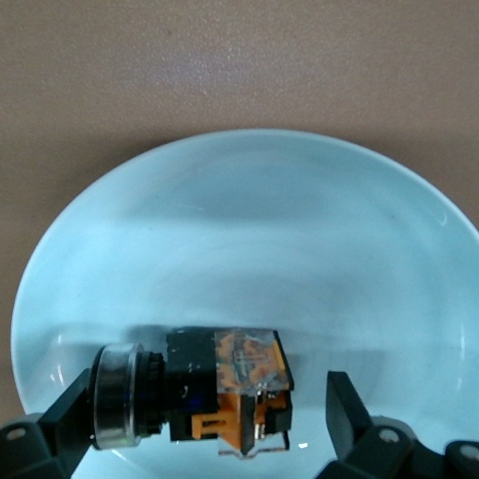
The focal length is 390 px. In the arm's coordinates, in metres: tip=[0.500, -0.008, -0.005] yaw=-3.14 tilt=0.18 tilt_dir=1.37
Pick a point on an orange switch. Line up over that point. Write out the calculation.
Orange switch: pixel (224, 392)
Where the gripper would land: (219, 381)
Offset right in the picture ≈ 0.005 m
Offset up in the picture ≈ 0.018 m, ignoring height (the point only appears below the landing spot because of the viewpoint)
Picture right, in the arm's axes = (cos(yaw), sin(yaw)) = (cos(-3.14), sin(-3.14)) = (-1.000, -0.002)
Picture up, in the arm's axes = (-sin(yaw), cos(yaw)) = (0.002, -1.000)
Move = offset right × picture right + offset up × picture up = 0.005 × (-1.000, -0.002) + 0.018 × (0.002, -1.000) = (-0.005, -0.018) m
Goal = tip + move = (0.500, -0.008) + (-0.005, -0.018) = (0.495, -0.026) m
Length of the move = √((-0.005)² + (-0.018)²) = 0.019 m
Lined up before the move (within 0.02 m)? 0.019 < 0.02, so yes
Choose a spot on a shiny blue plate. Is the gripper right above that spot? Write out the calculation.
Shiny blue plate: pixel (302, 240)
Where the gripper would land: (219, 381)
Offset right in the picture ≈ 0.033 m
Offset up in the picture ≈ 0.063 m
Picture right, in the arm's axes = (cos(yaw), sin(yaw)) = (cos(-3.14), sin(-3.14)) = (-1.000, -0.002)
Picture up, in the arm's axes = (-sin(yaw), cos(yaw)) = (0.002, -1.000)
Move = offset right × picture right + offset up × picture up = 0.033 × (-1.000, -0.002) + 0.063 × (0.002, -1.000) = (-0.033, -0.063) m
Goal = tip + move = (0.500, -0.008) + (-0.033, -0.063) = (0.467, -0.071) m
Length of the move = √((-0.033)² + (-0.063)²) = 0.071 m
Lined up (within 0.02 m)? 0.071 ≥ 0.02, so no
